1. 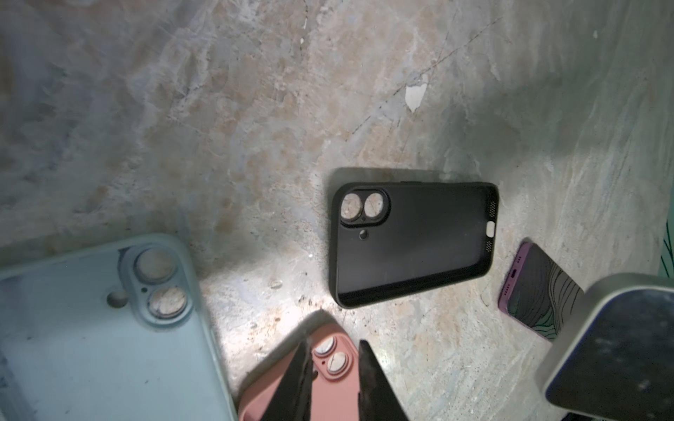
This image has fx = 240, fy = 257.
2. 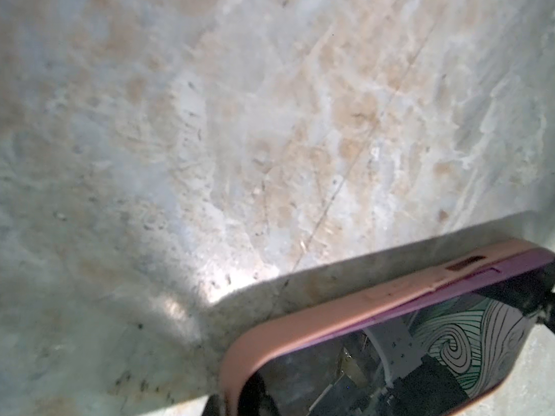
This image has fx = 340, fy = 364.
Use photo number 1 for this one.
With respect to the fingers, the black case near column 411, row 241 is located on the right.
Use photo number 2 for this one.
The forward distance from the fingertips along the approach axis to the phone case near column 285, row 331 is 1.0cm.
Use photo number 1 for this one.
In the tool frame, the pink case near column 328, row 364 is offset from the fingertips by 0.1cm to the left, 6.5cm down and 3.8cm forward.
